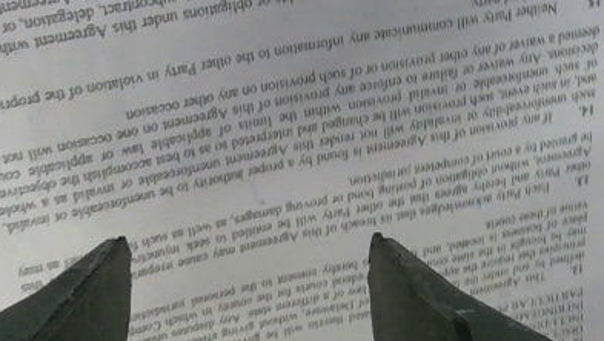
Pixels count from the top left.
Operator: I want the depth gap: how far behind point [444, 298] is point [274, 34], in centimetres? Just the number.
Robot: 5.6
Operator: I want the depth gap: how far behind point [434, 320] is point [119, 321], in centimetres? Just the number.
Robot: 3.3
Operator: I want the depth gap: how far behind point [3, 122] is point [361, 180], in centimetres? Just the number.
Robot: 2.9
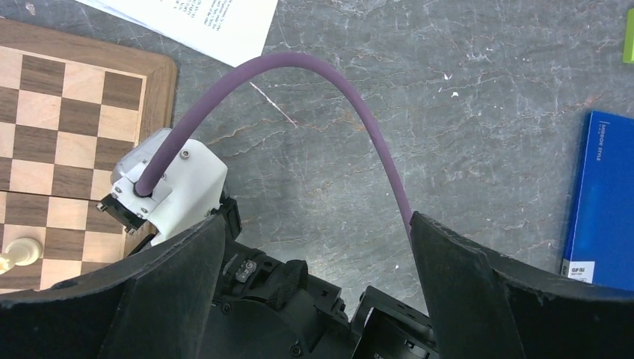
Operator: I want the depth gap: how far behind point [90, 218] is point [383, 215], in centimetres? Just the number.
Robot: 10.7
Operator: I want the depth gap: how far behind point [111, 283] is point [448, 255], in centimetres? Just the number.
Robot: 3.4
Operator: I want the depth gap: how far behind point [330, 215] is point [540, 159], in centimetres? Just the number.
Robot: 7.5
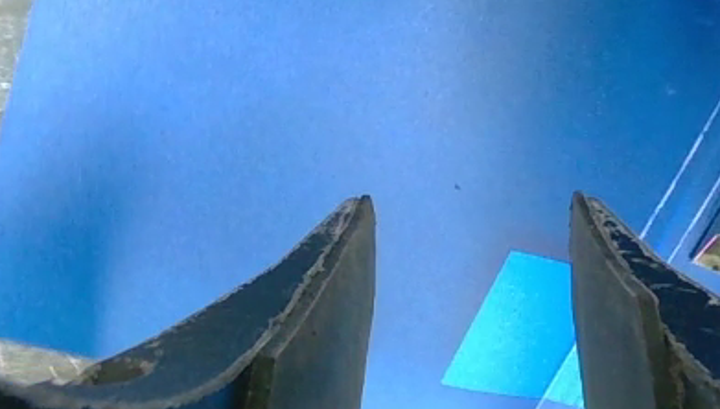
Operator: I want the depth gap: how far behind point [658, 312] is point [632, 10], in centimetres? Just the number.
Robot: 18.7
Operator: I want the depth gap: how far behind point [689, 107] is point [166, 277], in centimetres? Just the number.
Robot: 4.7
